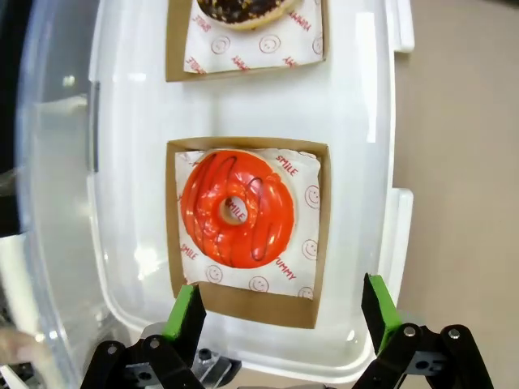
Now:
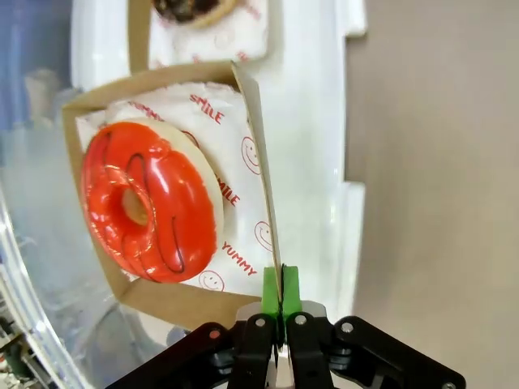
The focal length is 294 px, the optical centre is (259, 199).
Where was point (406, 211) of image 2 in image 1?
[443, 220]
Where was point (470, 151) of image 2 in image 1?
[497, 162]
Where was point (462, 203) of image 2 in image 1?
[491, 210]
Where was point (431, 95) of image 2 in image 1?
[465, 110]
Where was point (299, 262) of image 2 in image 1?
[336, 276]
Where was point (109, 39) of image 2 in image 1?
[135, 37]
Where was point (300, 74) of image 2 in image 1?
[348, 84]
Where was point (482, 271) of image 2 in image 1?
[508, 275]
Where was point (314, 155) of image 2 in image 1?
[359, 164]
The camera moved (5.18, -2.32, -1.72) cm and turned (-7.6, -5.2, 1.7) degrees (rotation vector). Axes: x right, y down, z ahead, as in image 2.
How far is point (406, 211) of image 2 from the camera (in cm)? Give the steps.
Same point in image 1: (443, 220)
Lens distortion: too large to triangulate
Depth ≈ 20.5 cm
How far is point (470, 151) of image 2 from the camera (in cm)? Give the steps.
Same point in image 1: (497, 162)
Lens distortion: too large to triangulate
Depth ≈ 17.2 cm
